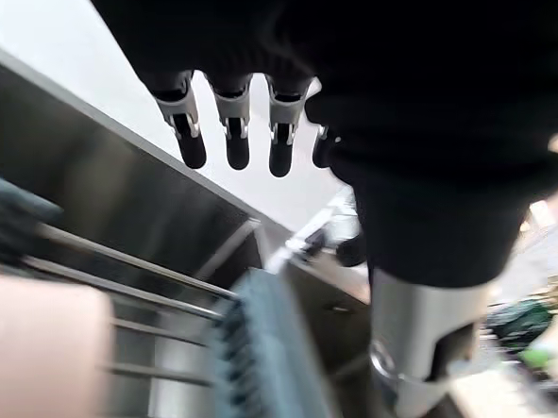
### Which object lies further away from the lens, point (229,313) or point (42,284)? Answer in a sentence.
Point (229,313), it's more distant.

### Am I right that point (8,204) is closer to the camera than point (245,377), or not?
Yes.

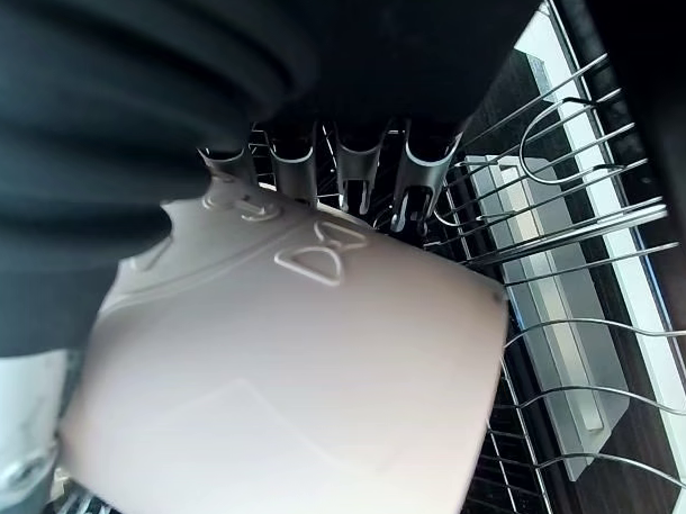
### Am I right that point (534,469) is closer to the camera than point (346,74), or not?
No.

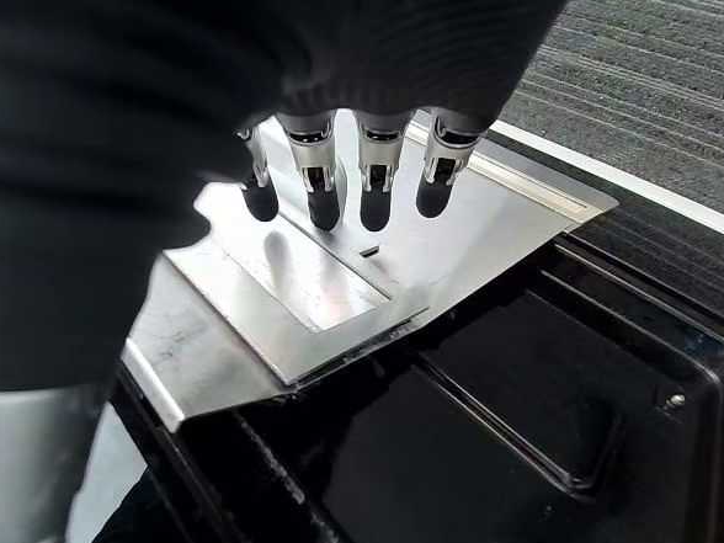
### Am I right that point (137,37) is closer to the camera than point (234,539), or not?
Yes.

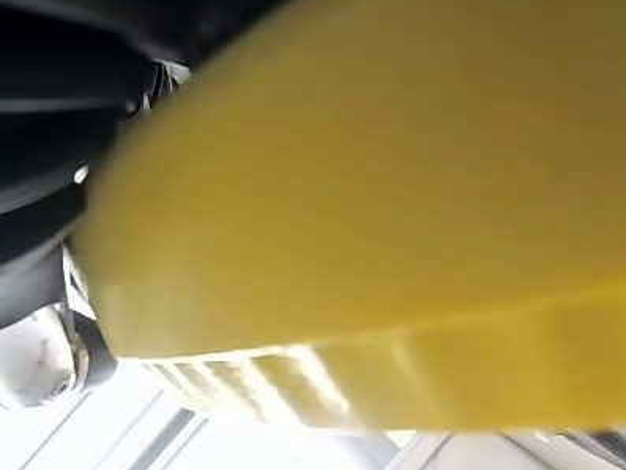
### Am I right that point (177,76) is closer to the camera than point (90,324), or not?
Yes.

